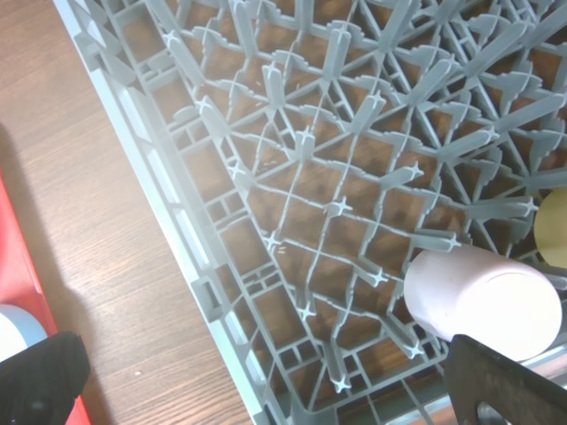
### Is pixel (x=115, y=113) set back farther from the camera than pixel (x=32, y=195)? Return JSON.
{"result": false}

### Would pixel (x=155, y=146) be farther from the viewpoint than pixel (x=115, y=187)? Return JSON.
{"result": false}

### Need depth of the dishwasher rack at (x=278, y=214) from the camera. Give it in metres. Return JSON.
{"result_m": 0.337}

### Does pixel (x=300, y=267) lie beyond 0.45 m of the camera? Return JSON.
{"result": false}

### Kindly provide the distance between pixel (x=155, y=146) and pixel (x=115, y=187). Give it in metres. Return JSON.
{"result_m": 0.102}

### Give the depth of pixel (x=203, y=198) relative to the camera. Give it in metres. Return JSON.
{"result_m": 0.342}

